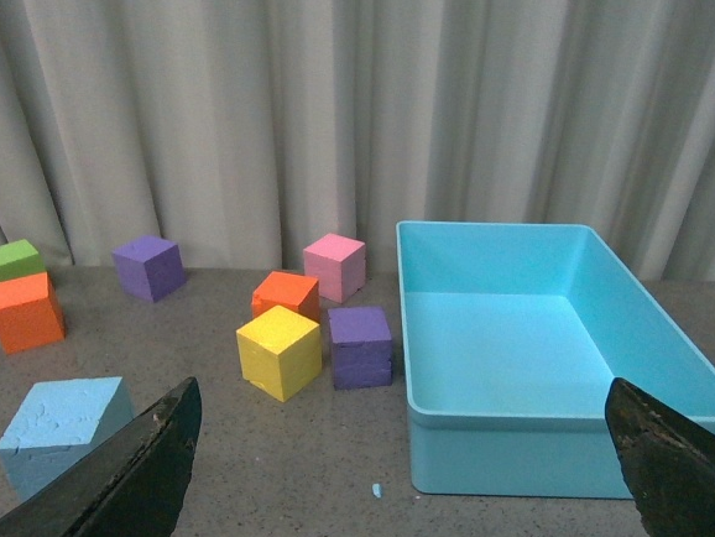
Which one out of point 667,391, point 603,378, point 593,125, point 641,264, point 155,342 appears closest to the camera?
point 667,391

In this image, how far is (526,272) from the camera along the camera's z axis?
0.65 m

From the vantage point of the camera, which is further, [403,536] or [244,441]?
[244,441]

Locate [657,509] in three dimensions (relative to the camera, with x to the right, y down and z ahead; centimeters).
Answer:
(5.2, 4.2, 8.4)

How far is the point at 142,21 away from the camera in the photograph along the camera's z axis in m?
0.59

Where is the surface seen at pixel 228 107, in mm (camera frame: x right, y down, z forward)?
(-160, -199, 610)

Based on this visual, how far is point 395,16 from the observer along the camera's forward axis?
602mm

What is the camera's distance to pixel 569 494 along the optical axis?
38.4cm

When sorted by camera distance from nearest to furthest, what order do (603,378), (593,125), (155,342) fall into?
(603,378) → (155,342) → (593,125)

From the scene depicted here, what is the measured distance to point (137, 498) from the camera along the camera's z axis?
7.4cm

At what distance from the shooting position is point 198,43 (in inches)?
22.70

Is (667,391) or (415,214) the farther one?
(415,214)

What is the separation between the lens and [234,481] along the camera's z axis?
0.40m

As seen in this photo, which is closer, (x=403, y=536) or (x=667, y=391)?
(x=403, y=536)

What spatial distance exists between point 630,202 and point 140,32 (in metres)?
0.69

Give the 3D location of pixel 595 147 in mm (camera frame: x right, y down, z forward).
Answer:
(323, -164, 672)

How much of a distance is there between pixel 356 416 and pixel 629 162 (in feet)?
1.64

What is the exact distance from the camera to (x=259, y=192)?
0.68 metres

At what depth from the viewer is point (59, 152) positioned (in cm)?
65.7

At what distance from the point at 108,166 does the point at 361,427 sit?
18.62 inches

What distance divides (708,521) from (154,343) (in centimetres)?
57.4

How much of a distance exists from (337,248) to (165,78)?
0.30 m

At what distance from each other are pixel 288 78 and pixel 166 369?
15.09 inches
